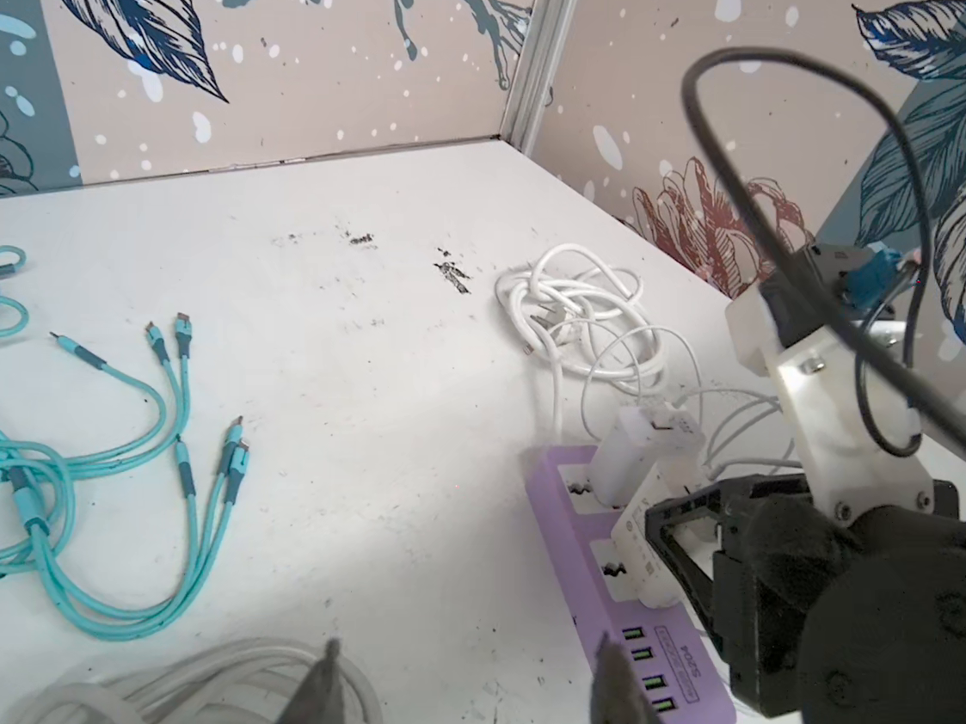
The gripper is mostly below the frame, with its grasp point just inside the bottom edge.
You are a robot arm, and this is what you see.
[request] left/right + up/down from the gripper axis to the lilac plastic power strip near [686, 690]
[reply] 0.104 metres to the right; 0.159 metres down
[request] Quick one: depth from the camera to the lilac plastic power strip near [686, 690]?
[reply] 0.263 metres
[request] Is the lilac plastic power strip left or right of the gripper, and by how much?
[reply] 0.104 metres to the right
